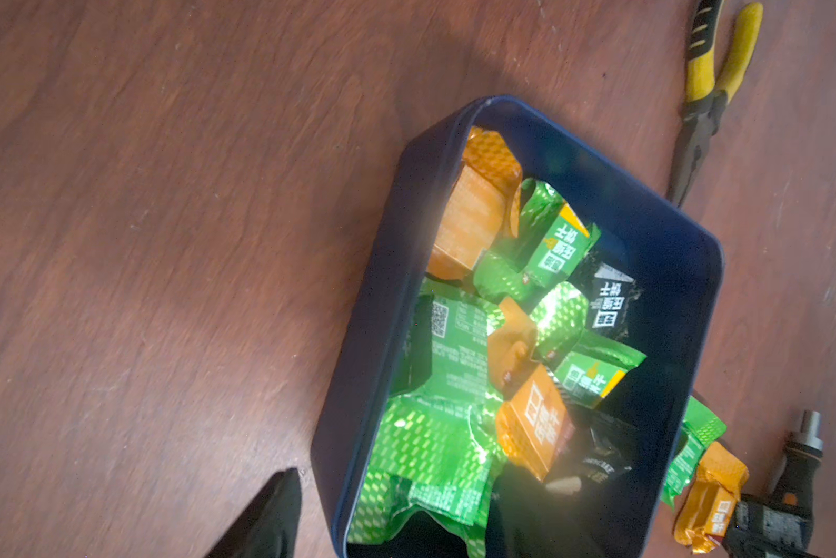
1. If the gripper slid straight sideways into the orange packet near 535,429, which side of the orange packet near 535,429, as the camera sees it, would take the hit, right or left?
left
2. If the yellow-handled pliers near 707,93 slid sideways at a constant speed, which way, right or left, would get it out of the photo sooner?
right
3. Which piece, left or right, would the orange packet near 535,429 land in if the picture were sliced top to bottom at a point between the yellow-handled pliers near 707,93 and the orange packet near 535,429?
left
